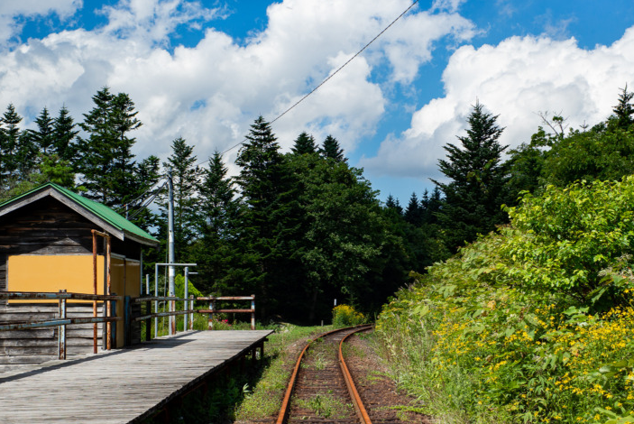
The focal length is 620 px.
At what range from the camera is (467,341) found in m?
8.52

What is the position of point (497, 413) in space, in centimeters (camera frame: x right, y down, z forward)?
(216, 242, 714)

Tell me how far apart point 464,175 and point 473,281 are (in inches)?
1243

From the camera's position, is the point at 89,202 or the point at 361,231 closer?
the point at 89,202

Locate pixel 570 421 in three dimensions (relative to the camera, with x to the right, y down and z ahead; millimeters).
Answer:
(2629, 2184, 6088)

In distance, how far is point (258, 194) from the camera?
42650 millimetres

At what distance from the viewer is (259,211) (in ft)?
136

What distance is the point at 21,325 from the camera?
729 cm

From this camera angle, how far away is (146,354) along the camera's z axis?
11.6 metres

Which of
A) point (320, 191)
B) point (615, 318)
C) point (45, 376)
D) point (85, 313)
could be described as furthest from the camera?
point (320, 191)

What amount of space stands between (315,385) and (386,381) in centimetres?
152

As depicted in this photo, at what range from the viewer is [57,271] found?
13510 millimetres

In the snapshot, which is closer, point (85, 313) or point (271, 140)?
point (85, 313)

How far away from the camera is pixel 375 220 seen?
50.2m

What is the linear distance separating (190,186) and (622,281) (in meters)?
58.8

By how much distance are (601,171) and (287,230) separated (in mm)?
20455

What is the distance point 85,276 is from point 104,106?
41438mm

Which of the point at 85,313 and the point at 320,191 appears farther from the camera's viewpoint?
the point at 320,191

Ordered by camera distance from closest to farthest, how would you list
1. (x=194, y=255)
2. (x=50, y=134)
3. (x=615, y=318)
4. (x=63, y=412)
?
(x=63, y=412)
(x=615, y=318)
(x=194, y=255)
(x=50, y=134)

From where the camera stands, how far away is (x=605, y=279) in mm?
7400

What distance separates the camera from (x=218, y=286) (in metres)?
38.5

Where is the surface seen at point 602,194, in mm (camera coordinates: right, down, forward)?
(3806, -242, 7896)

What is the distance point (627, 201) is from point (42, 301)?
1132cm
